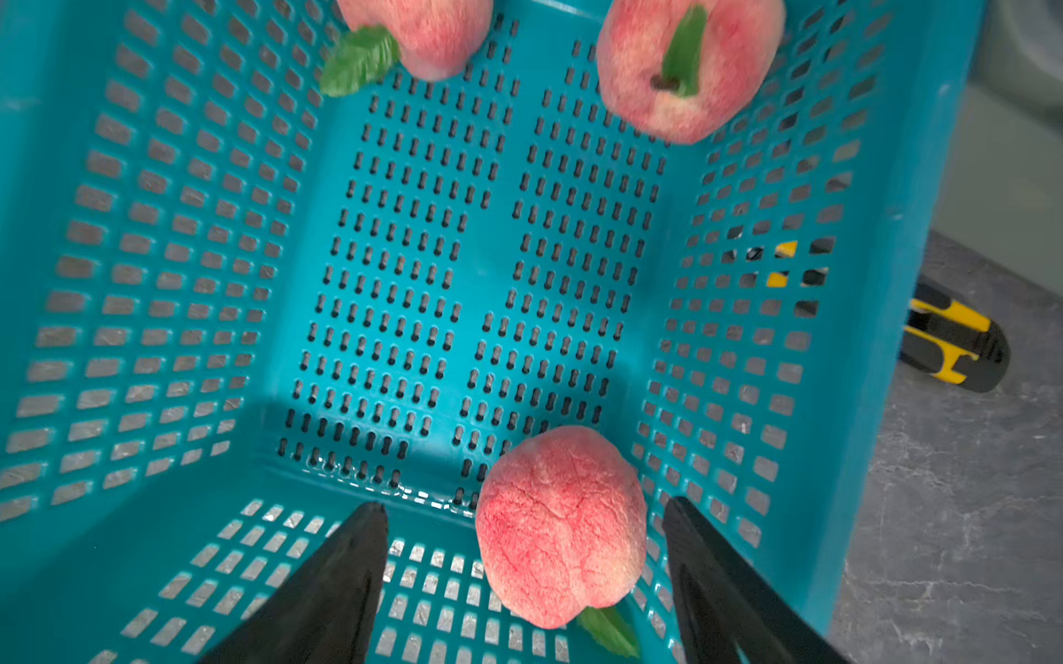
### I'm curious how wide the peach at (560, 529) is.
Roughly 72 mm.

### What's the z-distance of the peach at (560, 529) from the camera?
143 mm or so.

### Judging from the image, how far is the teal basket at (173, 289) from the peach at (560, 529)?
Close to 177 mm.

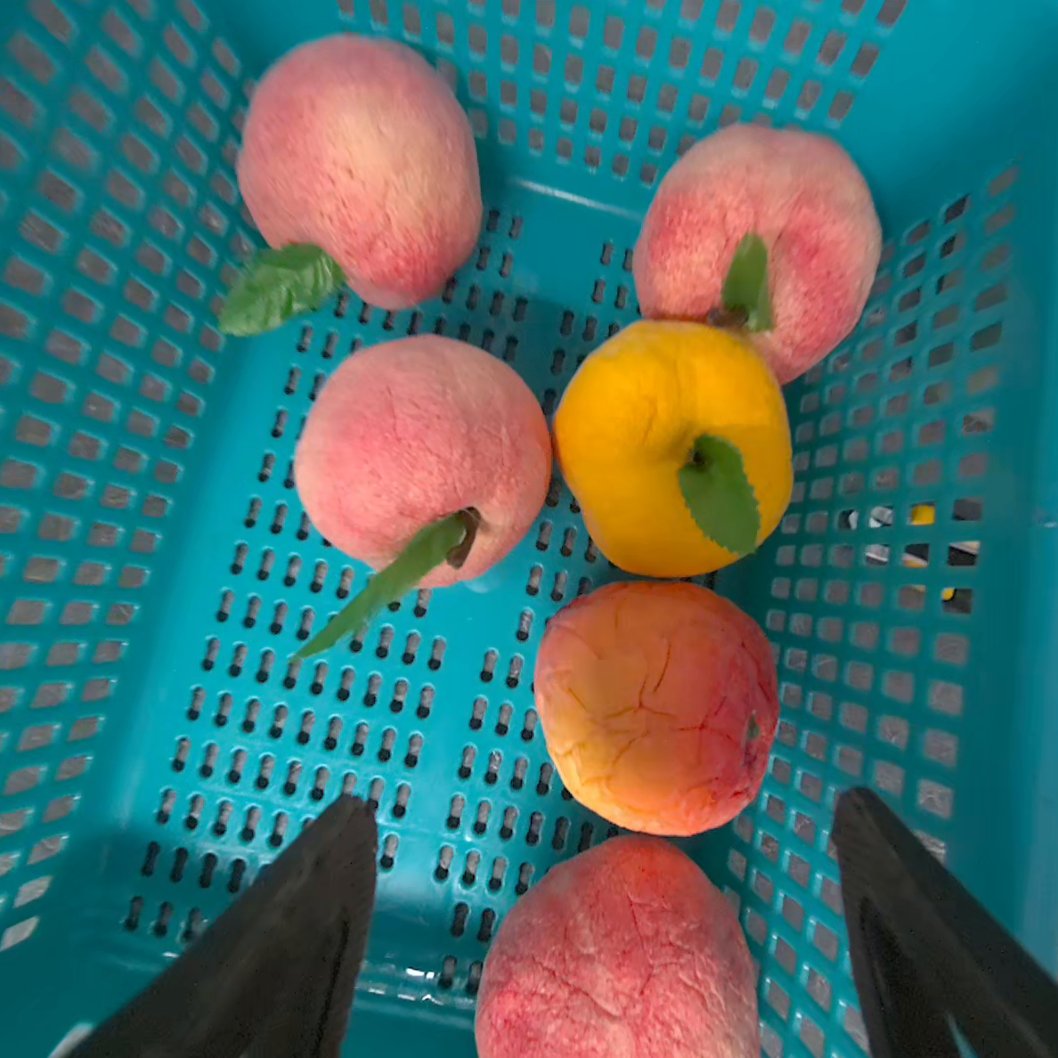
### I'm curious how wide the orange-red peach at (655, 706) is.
Roughly 70 mm.

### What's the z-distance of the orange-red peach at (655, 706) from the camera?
152 mm or so.

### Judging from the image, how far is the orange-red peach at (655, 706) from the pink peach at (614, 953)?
Close to 57 mm.

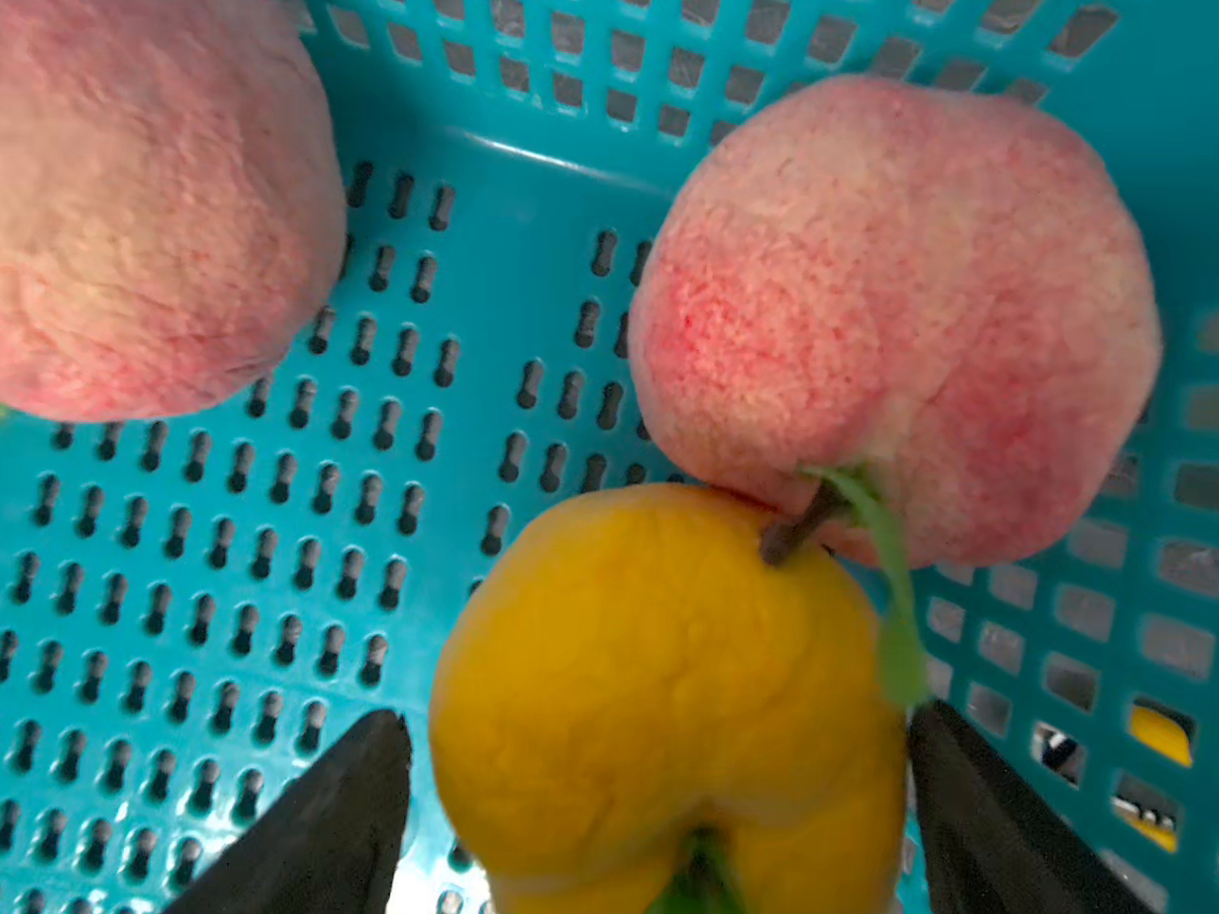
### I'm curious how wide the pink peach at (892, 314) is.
Roughly 69 mm.

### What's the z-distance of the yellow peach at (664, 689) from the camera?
77 mm or so.

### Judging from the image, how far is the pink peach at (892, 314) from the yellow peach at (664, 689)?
Close to 50 mm.

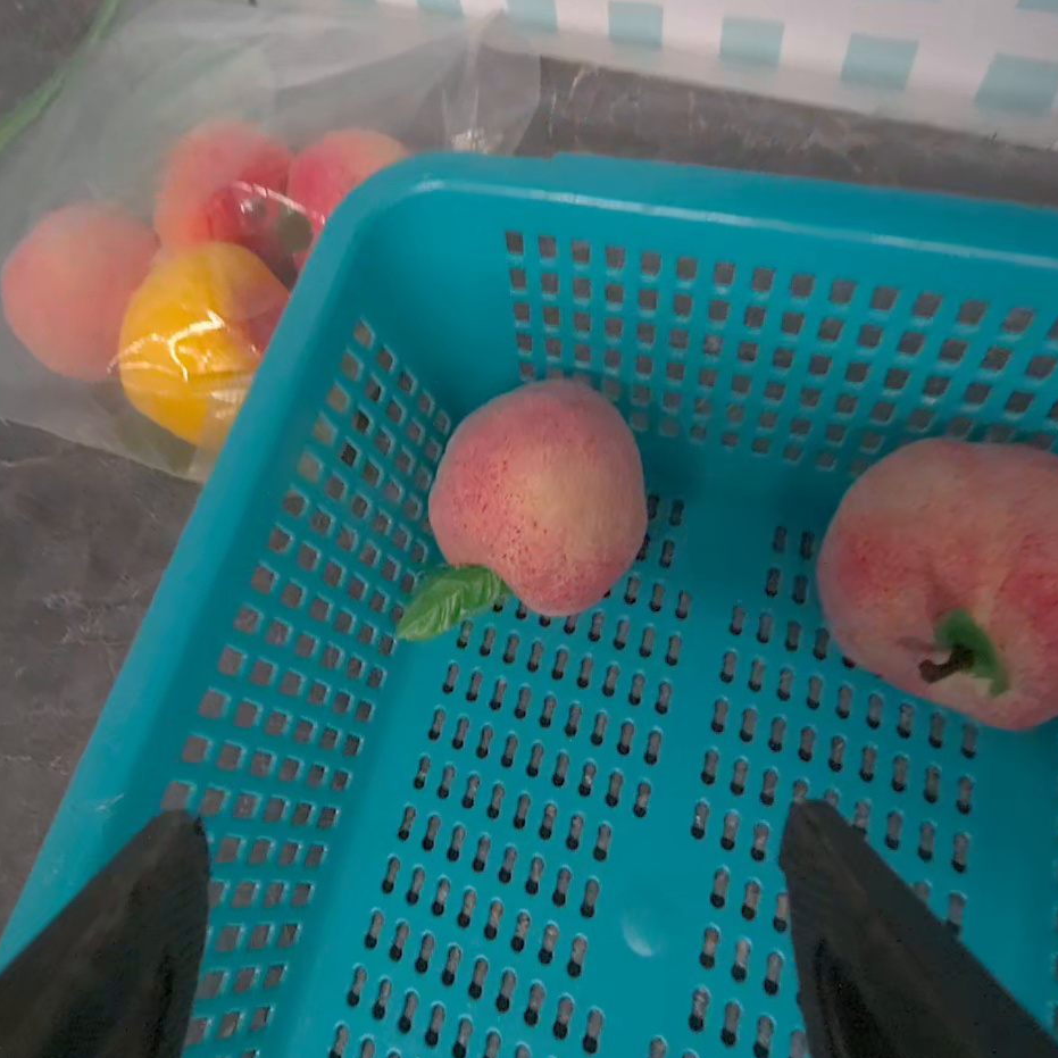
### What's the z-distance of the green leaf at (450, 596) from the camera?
263 mm or so.

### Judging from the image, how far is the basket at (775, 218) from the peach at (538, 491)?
Close to 95 mm.

